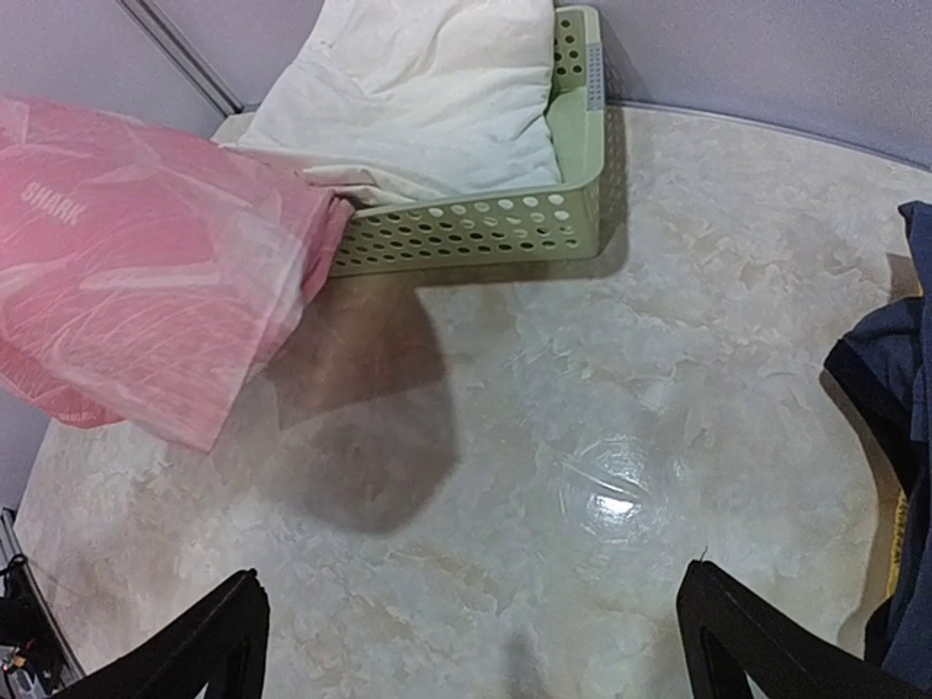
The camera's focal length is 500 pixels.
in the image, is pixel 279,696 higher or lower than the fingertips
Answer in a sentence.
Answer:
In the image, pixel 279,696 appears lower than the fingertips.
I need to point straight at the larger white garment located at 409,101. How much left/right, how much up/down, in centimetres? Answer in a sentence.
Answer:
To center the larger white garment located at 409,101 on the tool axis, the gripper moves 5.1 centimeters to the left and 11.8 centimeters up.
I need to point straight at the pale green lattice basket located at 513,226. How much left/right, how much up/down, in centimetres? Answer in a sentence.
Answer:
To center the pale green lattice basket on the tool axis, the gripper moves 2.8 centimeters to the right and 3.0 centimeters up.
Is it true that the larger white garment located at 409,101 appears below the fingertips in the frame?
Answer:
No.
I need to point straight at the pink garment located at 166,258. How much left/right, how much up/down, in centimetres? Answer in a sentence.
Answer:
To center the pink garment located at 166,258 on the tool axis, the gripper moves 10.8 centimeters to the left and 5.2 centimeters up.
